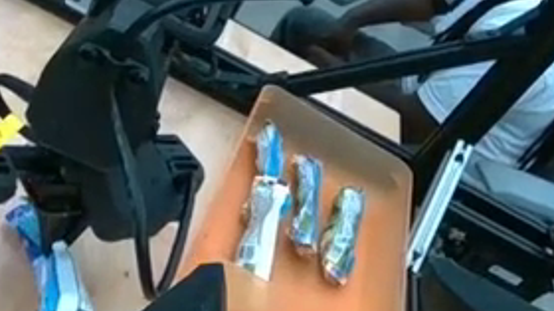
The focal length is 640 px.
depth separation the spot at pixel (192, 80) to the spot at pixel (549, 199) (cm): 51.6
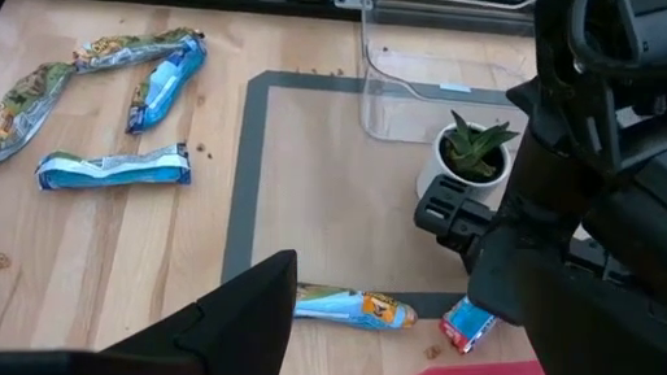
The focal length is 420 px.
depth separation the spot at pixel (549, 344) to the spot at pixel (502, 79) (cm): 46.9
